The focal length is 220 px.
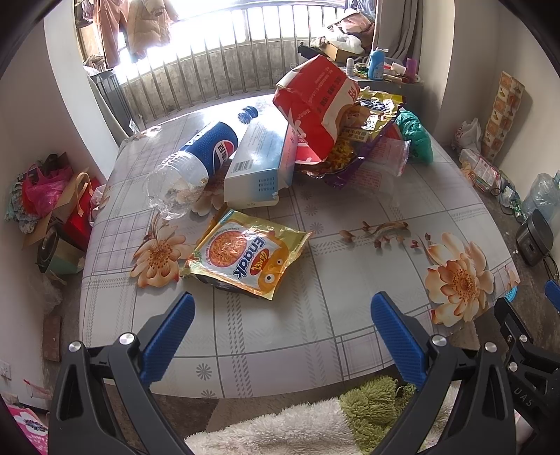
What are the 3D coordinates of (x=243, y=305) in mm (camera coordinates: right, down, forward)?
(-32, 60, 178)

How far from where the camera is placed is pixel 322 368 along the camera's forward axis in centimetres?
14.2

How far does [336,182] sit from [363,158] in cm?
4.4

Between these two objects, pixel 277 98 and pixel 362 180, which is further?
pixel 362 180

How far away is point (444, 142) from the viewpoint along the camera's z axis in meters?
1.080

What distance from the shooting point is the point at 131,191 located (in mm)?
295

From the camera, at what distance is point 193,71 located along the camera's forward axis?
152.8 cm

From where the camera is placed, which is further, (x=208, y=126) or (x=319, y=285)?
(x=208, y=126)

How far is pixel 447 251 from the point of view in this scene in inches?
7.31

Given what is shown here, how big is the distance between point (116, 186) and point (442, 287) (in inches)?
20.21

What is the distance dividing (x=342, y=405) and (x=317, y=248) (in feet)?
0.482

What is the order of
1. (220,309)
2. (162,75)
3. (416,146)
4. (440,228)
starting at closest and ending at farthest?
(220,309), (440,228), (416,146), (162,75)

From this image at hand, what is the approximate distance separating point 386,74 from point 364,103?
983 millimetres

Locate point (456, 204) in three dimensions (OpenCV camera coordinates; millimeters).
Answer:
(246, -45, 224)

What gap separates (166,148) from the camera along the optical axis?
36.2cm

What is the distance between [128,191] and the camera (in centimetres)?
29.5

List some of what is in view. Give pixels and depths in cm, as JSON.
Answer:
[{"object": "empty Pepsi bottle", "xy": [196, 158], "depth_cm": 22.7}, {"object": "flowered table", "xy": [350, 333], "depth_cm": 15.5}, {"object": "yellow snack bag", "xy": [245, 256], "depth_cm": 19.6}, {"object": "big red bag", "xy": [315, 102], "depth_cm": 20.5}, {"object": "green plastic bag", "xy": [413, 137], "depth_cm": 25.2}, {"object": "white-blue box", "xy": [259, 165], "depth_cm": 22.5}]

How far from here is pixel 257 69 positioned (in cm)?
168.5
